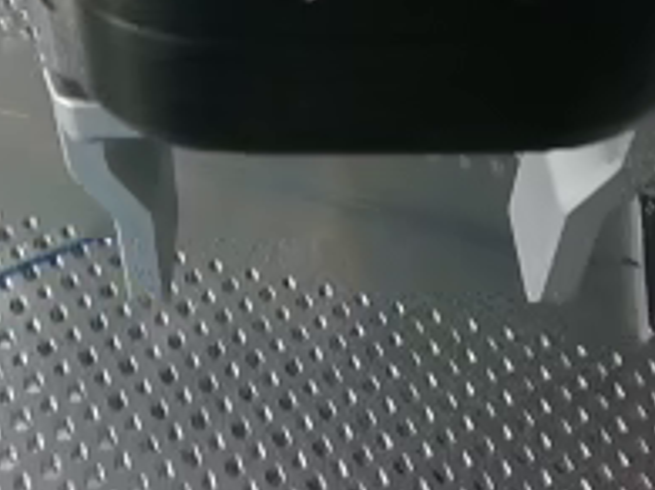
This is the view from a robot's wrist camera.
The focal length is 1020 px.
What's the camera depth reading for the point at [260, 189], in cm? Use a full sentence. The range from the camera to the point at [260, 189] is 57.1 centimetres.
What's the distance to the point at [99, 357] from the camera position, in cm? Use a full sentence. The point at [99, 357] has a depth from the camera of 48.7 centimetres.
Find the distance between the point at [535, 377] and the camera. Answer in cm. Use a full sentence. The point at [535, 377] is at a depth of 53.8 centimetres.
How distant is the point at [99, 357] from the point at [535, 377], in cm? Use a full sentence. The straight-line distance between the point at [535, 377] and the point at [99, 357] is 22.4 centimetres.
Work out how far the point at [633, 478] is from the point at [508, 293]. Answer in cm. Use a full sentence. The point at [508, 293] lies at a distance from the point at [633, 478] of about 11.4 centimetres.
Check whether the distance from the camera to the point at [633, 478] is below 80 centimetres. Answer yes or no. yes
